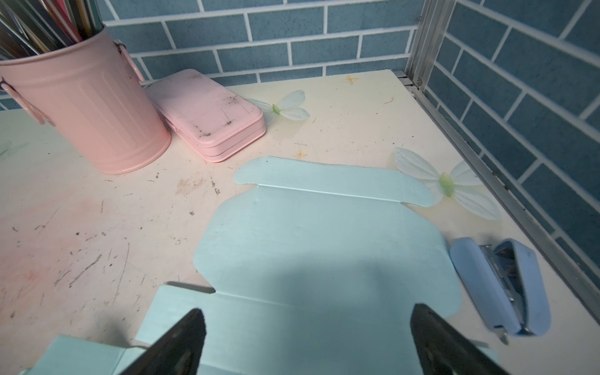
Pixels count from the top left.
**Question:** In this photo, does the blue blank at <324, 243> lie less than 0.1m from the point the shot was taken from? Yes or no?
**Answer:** no

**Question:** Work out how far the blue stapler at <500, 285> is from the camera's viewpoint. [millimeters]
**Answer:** 139

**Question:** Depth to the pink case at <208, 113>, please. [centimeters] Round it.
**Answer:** 26

